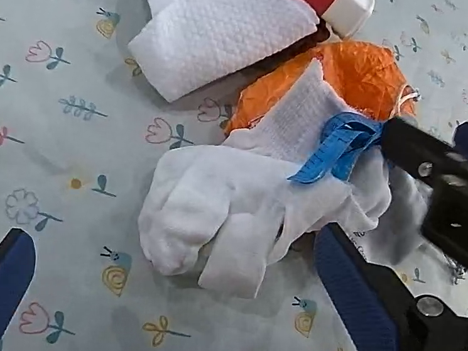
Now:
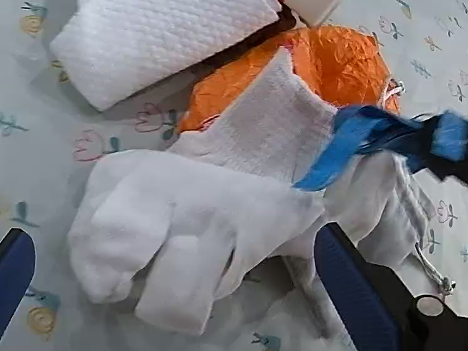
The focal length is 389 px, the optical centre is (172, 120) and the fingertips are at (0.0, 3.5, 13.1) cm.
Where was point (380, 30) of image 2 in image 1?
[402, 44]
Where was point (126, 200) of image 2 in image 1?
[193, 185]
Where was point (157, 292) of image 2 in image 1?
[220, 259]
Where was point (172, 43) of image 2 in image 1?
[231, 47]
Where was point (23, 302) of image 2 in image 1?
[98, 262]
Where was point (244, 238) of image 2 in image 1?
[290, 212]
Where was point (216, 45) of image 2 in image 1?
[266, 50]
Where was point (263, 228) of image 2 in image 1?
[305, 205]
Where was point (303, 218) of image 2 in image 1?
[336, 197]
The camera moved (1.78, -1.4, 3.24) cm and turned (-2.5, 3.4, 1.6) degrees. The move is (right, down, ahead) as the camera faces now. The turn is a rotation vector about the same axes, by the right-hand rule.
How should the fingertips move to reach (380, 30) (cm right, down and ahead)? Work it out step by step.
Same point in image 1: (402, 44)
Lens distortion: too large to triangulate
Estimated depth ≈ 24.6 cm
Right of the camera ≈ 15.1 cm
Down from the camera ≈ -6.5 cm
From the fingertips = (right, down, depth) − fingertips = (15.1, -6.5, 24.6) − (0.0, 3.5, 13.1) = (15.1, -10.0, 11.5) cm
Between the fingers? no
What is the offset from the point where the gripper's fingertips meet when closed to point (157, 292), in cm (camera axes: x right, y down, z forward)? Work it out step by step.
Same point in image 1: (220, 259)
Lens distortion: too large to triangulate
Estimated depth ≈ 11.9 cm
Right of the camera ≈ -0.5 cm
Down from the camera ≈ 5.6 cm
From the fingertips = (right, down, depth) − fingertips = (-0.5, 5.6, 11.9) − (0.0, 3.5, 13.1) = (-0.5, 2.1, -1.2) cm
Between the fingers? maybe
